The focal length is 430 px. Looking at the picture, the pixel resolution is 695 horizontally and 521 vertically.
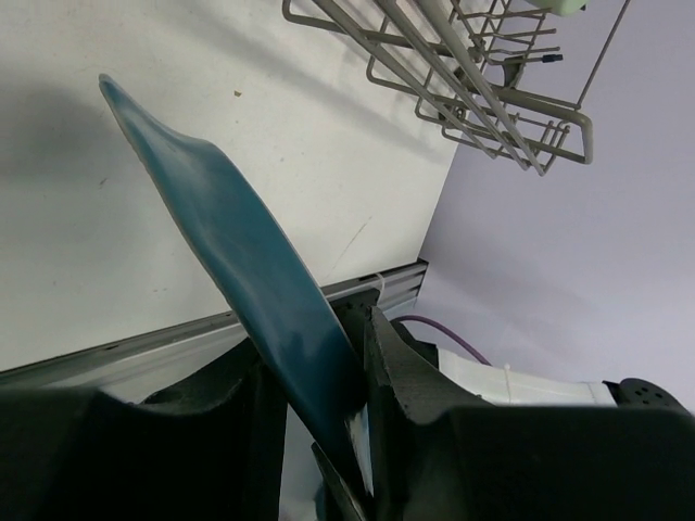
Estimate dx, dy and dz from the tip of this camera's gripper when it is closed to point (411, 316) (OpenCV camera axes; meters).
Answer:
(0.126, 0.081, 0.635)

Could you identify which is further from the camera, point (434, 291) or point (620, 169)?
point (434, 291)

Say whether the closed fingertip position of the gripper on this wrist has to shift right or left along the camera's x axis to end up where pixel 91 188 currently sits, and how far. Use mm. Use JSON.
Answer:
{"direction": "left", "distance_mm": 133}

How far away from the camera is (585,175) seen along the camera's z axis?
620mm

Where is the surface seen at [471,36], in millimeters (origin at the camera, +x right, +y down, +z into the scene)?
(142, -255, 474)

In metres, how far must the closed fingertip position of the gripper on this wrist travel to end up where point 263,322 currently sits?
0.052

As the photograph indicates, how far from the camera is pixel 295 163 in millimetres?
363

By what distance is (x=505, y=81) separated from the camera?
53.3 cm

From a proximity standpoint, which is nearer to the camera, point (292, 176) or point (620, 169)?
point (292, 176)

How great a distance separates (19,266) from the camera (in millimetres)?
216

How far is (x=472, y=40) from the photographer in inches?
19.05

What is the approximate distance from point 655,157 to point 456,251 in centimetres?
31.0

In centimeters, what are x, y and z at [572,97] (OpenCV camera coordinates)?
(33.3, -24.4, 61.7)

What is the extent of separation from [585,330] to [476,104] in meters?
0.515

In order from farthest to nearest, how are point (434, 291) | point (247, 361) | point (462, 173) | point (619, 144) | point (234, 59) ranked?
point (434, 291) > point (462, 173) > point (619, 144) > point (234, 59) > point (247, 361)

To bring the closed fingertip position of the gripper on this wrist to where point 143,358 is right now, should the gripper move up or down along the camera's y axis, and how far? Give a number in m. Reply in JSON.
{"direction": "down", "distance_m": 0.053}

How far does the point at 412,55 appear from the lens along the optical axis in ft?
1.415

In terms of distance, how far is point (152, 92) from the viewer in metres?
0.237

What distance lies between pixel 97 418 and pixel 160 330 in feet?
1.000

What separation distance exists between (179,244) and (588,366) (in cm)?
62.6

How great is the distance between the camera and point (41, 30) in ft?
0.609

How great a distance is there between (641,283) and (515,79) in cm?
34.1

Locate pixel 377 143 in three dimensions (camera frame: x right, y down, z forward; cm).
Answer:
(3.4, -13.0, 46.2)

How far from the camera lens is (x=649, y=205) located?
0.583 metres

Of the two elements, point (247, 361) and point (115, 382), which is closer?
point (247, 361)

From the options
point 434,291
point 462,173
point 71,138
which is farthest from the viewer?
point 434,291

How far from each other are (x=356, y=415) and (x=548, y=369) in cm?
66.5
